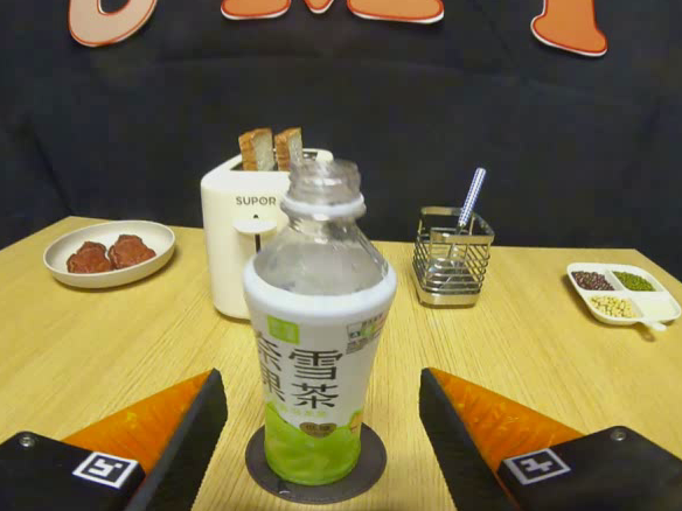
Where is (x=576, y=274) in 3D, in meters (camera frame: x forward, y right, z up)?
(0.458, 0.324, -0.038)

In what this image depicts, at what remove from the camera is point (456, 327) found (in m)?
0.383

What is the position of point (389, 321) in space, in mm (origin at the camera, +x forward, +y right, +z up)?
(399, 51, -81)

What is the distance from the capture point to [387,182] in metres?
0.598

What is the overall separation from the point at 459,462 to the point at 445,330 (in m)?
0.289

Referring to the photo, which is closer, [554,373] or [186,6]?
[554,373]

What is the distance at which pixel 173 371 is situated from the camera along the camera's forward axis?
30.2 centimetres

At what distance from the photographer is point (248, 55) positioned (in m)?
0.530

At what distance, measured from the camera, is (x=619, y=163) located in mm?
528

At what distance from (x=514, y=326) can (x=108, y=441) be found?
38.9 centimetres

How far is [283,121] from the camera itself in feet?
1.888

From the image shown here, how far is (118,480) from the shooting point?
2.52 inches

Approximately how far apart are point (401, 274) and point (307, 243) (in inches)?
15.21

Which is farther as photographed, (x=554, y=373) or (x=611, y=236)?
(x=611, y=236)

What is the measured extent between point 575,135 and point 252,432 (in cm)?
64.5

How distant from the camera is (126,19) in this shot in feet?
1.721

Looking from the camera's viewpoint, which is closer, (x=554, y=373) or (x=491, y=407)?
(x=491, y=407)
